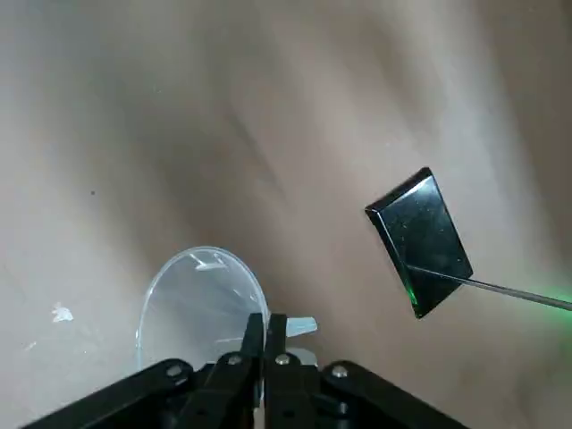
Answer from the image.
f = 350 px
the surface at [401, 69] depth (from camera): 21.0 inches
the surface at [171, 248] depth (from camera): 16.7 inches
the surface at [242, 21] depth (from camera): 17.3 inches
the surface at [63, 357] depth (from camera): 15.3 inches
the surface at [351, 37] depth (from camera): 19.6 inches
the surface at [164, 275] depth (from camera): 7.9 inches
